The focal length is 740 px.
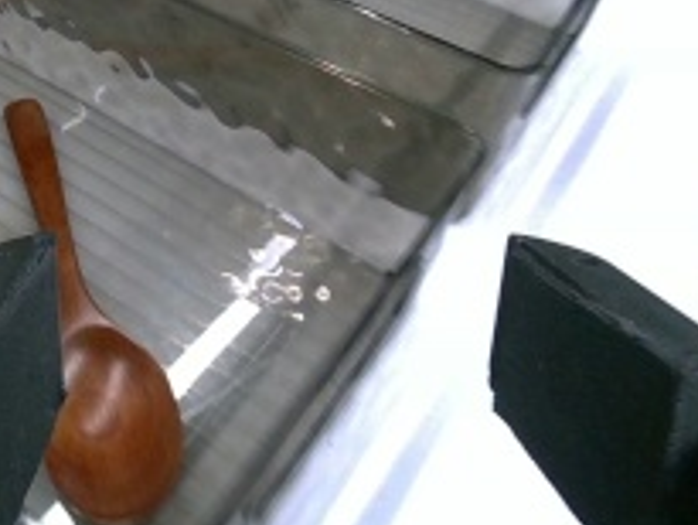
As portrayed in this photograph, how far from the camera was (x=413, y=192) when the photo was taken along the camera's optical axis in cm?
24.0

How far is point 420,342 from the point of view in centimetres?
25.8

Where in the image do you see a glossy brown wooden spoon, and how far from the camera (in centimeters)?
(93,342), 20.6 centimeters

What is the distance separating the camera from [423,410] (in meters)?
0.244

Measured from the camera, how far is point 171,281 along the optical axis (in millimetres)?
255

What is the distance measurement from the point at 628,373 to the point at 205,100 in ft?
0.680

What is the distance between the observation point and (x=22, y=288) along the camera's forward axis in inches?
3.21

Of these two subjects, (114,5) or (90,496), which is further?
(114,5)

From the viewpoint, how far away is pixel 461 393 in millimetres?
250

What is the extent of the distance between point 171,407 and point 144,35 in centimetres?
13.2

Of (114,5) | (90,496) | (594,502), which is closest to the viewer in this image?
(594,502)

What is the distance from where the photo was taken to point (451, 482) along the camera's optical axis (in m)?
0.232

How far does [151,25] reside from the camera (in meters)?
0.247

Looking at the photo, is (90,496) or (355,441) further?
(355,441)

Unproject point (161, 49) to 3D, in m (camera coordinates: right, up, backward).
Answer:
(-0.066, 0.075, -0.252)

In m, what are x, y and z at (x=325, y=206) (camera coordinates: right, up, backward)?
(-0.009, 0.020, -0.267)

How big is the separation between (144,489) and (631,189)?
22.5 centimetres

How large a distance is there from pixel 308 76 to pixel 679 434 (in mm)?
176
